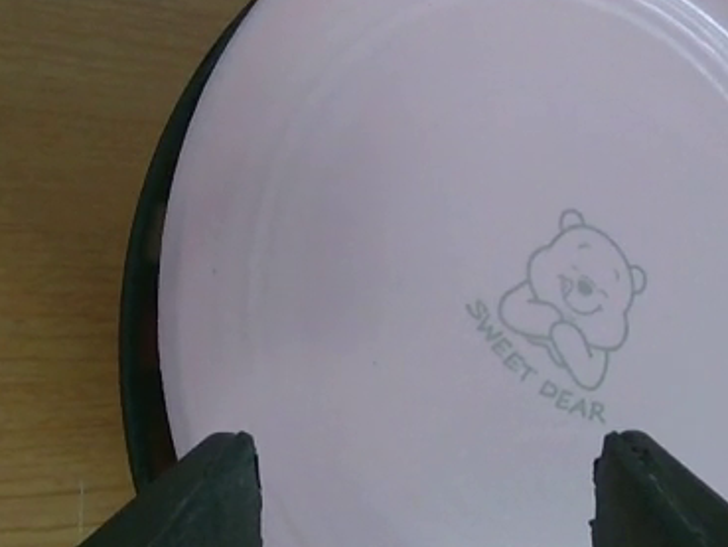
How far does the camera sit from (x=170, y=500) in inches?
3.06

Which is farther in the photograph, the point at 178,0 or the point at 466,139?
the point at 178,0

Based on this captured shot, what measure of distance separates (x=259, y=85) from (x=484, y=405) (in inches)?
3.40

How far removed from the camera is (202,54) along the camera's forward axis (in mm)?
215

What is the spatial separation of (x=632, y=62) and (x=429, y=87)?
62mm

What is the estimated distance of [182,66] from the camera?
21.2cm

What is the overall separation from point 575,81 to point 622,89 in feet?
0.049

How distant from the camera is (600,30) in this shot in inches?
7.67

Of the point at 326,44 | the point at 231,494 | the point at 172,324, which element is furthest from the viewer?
the point at 326,44

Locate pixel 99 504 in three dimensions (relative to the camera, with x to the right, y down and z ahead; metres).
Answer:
(-0.063, 0.054, 0.193)

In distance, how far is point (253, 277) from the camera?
0.156 metres

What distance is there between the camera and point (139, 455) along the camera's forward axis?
147mm

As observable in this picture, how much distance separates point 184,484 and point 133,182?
0.453 feet

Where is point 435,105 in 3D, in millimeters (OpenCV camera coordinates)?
(17, -40, 180)

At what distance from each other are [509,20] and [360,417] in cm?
10.2

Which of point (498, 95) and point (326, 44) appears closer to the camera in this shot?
point (326, 44)

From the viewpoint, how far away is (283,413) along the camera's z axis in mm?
157

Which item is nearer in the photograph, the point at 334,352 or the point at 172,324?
the point at 172,324

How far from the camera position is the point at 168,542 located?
72 millimetres

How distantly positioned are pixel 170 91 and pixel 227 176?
2.98 inches

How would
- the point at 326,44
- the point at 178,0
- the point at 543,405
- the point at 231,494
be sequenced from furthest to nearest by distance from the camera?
the point at 178,0 > the point at 543,405 > the point at 326,44 > the point at 231,494

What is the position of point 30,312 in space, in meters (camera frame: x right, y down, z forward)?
(-0.080, 0.009, 0.193)

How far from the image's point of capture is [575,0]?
190 millimetres
